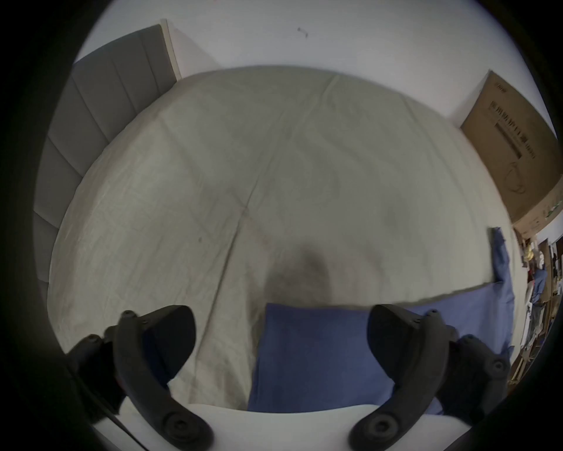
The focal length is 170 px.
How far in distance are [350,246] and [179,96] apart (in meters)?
0.61

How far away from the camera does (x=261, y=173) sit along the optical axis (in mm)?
200

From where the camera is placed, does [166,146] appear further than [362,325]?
Yes

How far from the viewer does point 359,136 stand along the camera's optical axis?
24.3cm

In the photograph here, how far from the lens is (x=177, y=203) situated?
0.594 feet

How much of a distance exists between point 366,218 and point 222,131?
25.6 cm

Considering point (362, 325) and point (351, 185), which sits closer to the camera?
point (362, 325)

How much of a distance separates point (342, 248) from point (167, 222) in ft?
0.66

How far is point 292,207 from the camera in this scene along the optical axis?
179mm

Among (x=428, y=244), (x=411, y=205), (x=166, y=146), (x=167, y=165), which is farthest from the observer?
(x=166, y=146)

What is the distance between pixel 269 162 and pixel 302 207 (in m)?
0.08

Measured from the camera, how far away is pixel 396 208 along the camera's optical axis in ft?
0.60

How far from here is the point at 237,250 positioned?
0.16m

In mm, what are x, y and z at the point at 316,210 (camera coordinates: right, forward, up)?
(37, 178, 17)

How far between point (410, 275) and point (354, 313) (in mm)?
84

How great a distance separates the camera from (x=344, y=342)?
0.12 metres

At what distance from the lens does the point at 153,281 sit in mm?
141

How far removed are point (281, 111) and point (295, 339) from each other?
13.81 inches

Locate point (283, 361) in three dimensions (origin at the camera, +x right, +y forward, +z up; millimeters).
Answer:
(2, 115, -119)

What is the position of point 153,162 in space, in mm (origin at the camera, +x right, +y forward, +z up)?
(-221, 217, 110)

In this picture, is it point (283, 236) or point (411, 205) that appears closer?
point (283, 236)

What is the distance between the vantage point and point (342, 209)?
0.590ft

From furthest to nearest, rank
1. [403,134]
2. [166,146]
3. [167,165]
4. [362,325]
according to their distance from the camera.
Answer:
[403,134] > [166,146] > [167,165] > [362,325]
